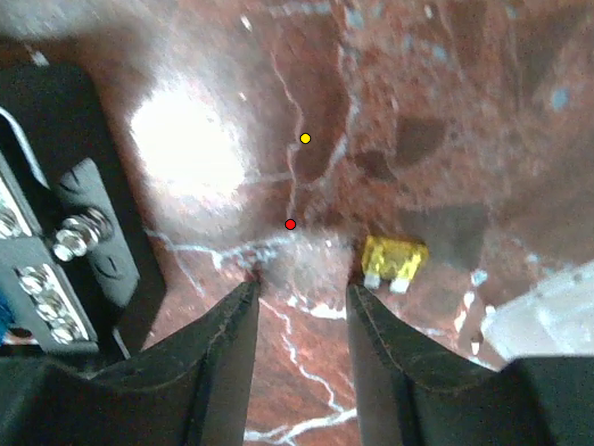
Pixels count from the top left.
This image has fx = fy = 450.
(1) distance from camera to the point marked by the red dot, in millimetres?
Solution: 136 mm
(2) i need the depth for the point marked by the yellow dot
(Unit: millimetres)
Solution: 121 mm
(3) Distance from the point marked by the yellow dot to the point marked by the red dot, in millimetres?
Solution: 28 mm
